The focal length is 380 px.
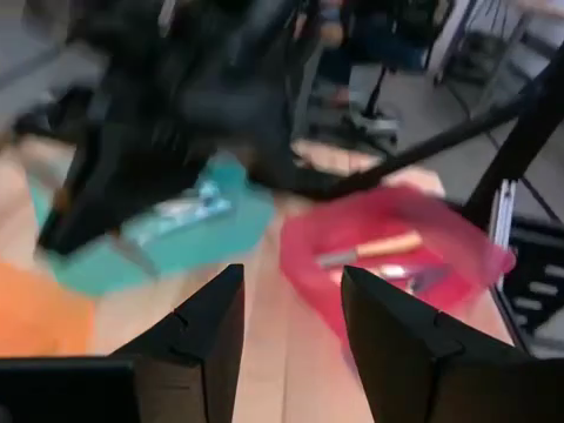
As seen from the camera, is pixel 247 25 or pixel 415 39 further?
pixel 415 39

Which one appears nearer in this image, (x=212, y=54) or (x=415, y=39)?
(x=212, y=54)

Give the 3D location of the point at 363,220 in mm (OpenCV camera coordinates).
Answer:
(116, 13, 557)

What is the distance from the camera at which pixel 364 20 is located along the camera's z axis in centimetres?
198.4

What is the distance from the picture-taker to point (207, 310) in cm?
7.4

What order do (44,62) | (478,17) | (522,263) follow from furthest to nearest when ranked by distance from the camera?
(478,17) → (44,62) → (522,263)

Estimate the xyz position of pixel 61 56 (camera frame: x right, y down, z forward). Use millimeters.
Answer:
(-1684, -1179, 2790)

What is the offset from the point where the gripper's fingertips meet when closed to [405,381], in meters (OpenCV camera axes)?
(0.019, 0.011, -0.039)

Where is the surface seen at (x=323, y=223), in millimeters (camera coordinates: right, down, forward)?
(52, 16, 493)

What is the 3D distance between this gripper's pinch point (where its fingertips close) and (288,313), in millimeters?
325

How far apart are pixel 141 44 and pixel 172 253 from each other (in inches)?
11.94

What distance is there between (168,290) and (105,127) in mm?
264

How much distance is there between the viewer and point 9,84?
231.7 centimetres

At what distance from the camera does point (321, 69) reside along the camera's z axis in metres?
2.341

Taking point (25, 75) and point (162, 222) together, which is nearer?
point (162, 222)

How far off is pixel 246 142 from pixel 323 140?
2.410 m

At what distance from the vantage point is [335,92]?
247.0 centimetres

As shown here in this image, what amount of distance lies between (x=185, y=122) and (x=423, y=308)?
0.437ft

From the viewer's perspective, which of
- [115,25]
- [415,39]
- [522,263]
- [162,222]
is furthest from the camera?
[415,39]

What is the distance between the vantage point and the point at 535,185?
2.758m

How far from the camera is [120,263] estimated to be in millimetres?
415

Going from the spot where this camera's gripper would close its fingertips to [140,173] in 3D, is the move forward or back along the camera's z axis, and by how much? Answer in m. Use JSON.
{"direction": "forward", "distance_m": 0.071}

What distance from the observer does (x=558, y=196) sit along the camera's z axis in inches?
105.91

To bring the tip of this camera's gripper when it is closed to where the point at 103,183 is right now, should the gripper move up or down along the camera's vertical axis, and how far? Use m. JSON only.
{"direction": "up", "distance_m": 0.033}

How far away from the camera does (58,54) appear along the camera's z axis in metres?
2.811

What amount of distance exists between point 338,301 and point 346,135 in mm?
2319

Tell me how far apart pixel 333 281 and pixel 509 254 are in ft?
0.829
